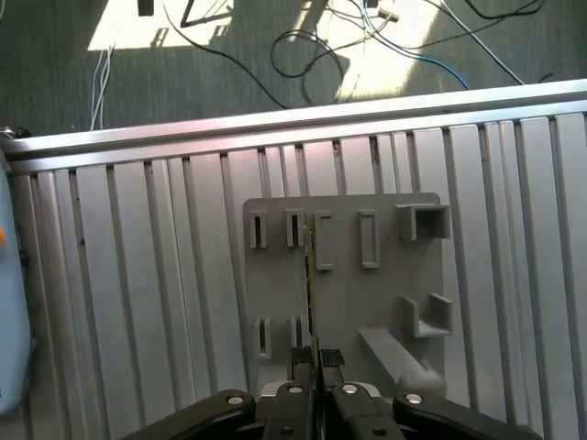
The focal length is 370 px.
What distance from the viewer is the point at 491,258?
39.0 centimetres

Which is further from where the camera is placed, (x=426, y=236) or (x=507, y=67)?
(x=507, y=67)

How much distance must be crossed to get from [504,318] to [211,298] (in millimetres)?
317

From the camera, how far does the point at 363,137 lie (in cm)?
38.4

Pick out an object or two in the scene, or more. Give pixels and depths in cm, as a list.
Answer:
- grey holder tray (385, 303): 38.0 cm
- slatted metal table (138, 293): 37.9 cm

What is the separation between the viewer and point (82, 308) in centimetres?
37.7

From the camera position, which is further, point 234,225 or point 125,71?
point 125,71

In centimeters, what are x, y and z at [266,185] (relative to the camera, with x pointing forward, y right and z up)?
(38.5, -2.7, 4.2)

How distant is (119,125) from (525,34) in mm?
1413

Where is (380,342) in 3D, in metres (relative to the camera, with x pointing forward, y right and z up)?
(0.333, 0.081, -0.107)

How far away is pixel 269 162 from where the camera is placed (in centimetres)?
38.2

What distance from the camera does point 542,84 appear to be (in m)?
0.39

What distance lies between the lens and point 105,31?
1192mm

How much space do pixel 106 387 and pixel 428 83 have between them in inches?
49.64

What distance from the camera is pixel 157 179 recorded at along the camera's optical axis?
379mm

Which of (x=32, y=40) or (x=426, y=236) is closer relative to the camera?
(x=426, y=236)

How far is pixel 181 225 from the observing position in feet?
1.25

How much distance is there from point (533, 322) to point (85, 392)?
486 mm
